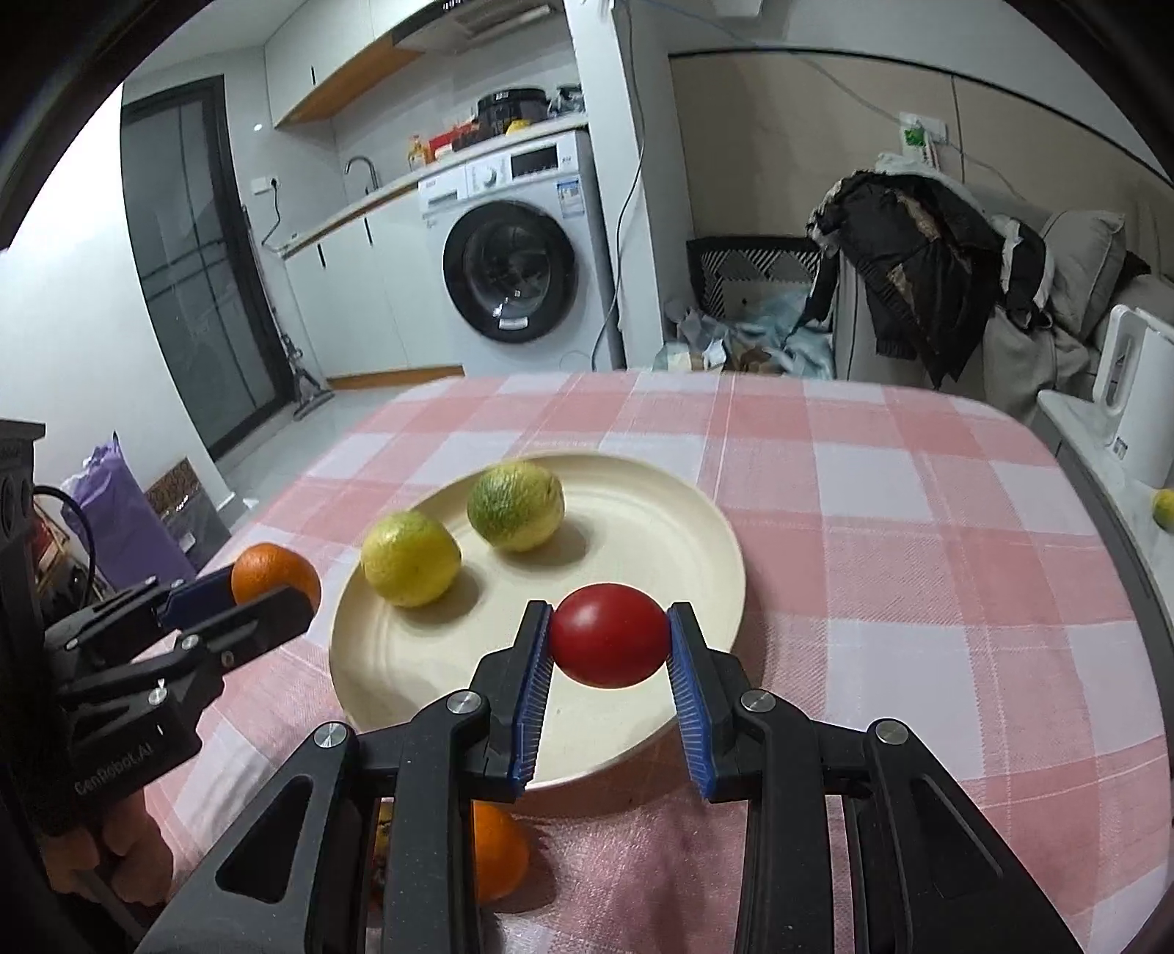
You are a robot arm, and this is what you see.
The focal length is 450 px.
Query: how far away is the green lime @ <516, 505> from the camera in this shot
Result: 0.235 metres
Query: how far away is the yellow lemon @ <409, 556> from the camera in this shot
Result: 0.209 metres
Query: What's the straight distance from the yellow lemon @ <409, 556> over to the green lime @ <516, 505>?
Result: 0.062 metres
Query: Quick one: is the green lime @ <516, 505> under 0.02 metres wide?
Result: no
